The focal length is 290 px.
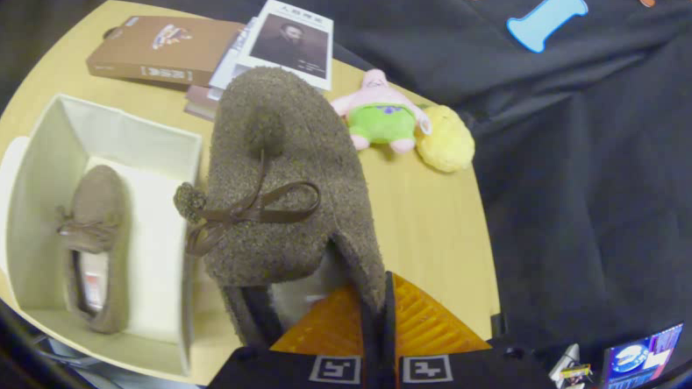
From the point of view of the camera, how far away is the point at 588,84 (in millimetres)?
750

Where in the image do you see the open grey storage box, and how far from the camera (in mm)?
(167, 144), 280 mm

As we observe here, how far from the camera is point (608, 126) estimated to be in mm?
710

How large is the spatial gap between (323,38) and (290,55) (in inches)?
5.06

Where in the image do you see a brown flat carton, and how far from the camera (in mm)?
(162, 48), 371 mm

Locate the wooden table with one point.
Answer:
(429, 220)

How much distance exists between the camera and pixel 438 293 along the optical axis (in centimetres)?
54.7

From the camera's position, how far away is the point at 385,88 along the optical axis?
22.79 inches

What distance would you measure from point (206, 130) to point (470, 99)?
88.1 centimetres

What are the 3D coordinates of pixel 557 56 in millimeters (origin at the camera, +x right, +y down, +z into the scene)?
(706, -529, 668)

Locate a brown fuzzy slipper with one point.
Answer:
(286, 185)

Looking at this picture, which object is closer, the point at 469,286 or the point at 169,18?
the point at 169,18

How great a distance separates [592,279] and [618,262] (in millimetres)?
120

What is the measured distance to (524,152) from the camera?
39.45 inches

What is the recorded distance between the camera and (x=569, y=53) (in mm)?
638

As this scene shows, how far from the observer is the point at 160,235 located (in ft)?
1.080

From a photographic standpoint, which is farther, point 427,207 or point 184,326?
point 427,207

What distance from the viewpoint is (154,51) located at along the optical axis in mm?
363

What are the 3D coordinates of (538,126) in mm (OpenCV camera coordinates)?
(780, -308, 954)

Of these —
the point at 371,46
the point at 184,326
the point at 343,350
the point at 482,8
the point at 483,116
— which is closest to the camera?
the point at 343,350

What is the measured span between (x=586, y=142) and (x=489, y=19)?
0.644 m

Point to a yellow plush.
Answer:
(446, 138)
